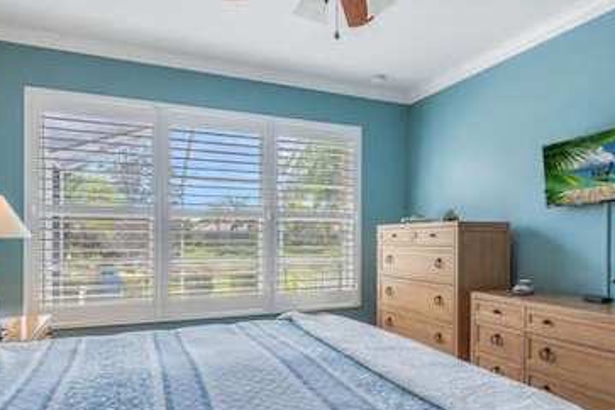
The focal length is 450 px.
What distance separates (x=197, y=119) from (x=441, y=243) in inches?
83.6

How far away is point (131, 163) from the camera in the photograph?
11.7 ft

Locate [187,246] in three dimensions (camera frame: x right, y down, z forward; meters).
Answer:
(-0.95, 0.35, 3.64)

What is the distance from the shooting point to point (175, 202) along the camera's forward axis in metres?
3.63

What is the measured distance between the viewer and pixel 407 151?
4510 millimetres

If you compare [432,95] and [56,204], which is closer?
[56,204]

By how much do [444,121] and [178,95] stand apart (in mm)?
2219

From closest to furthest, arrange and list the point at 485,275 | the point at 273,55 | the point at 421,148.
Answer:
the point at 485,275 → the point at 273,55 → the point at 421,148

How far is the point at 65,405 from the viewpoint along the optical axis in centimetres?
125

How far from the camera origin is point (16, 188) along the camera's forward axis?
3.26m

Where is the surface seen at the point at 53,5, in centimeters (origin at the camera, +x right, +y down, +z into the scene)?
(-153, -117, 303)

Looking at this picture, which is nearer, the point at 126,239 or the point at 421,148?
the point at 126,239

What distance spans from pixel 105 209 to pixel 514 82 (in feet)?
10.2

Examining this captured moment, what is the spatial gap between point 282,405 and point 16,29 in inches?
130

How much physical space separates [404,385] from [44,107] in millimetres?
3195

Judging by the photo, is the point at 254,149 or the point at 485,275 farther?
the point at 254,149

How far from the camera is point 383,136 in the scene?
4.43 metres

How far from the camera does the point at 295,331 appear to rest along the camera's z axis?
2166mm

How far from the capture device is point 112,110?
11.6 ft

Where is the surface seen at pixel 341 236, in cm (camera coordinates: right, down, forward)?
(32, 31, 421)

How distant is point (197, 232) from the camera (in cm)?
369

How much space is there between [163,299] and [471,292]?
2299mm

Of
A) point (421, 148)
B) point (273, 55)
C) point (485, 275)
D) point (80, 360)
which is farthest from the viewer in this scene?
point (421, 148)
